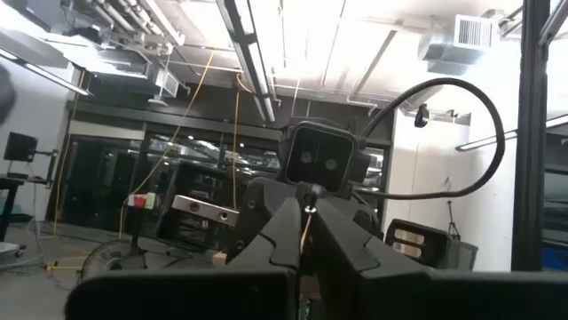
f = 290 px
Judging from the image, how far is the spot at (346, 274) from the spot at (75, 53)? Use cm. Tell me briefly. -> Taking depth into account, the spot at (346, 274) and the spot at (75, 53) are 521.5 cm apart.
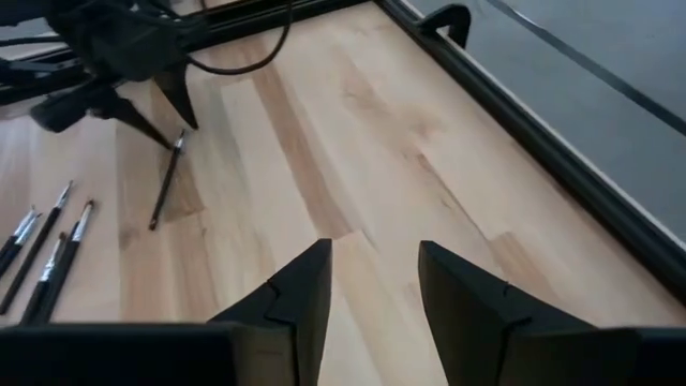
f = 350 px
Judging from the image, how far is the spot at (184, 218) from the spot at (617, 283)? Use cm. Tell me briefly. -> Taking depth into account, the spot at (184, 218) and the spot at (617, 283) are 37.6 cm apart.
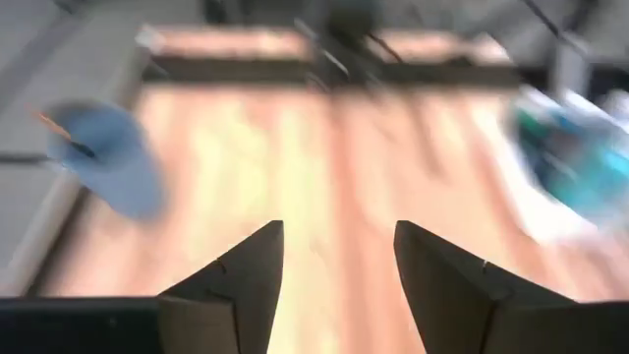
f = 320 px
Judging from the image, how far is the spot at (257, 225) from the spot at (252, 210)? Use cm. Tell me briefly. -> Taking depth into account, the spot at (257, 225) and the spot at (252, 210) are 2.4 cm apart.
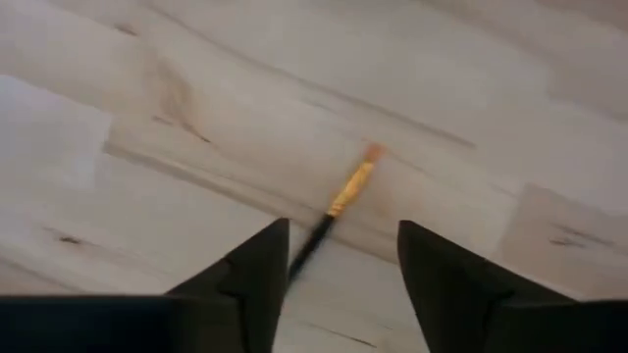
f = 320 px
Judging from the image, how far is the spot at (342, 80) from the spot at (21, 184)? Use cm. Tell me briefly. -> Taking depth into account, the spot at (342, 80) and the spot at (21, 184) are 18.6 cm apart.
